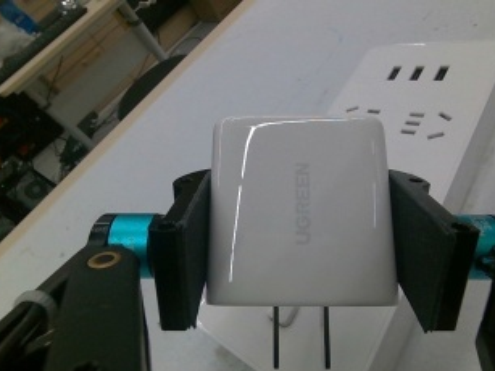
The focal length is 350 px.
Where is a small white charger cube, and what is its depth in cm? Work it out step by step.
Position in the image: (302, 245)
Edge pixels: (302, 118), (302, 305)
Span in the image = 305 - 118 = 187 px
True span: about 4.3 cm
Distance = focal length * true span / span in the image = 350 * 4.3 / 187 = 8.0 cm
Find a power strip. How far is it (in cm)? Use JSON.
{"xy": [431, 86], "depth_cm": 19.6}
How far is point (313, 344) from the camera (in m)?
0.14
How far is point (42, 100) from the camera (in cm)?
156.5
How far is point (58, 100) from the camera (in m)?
1.64
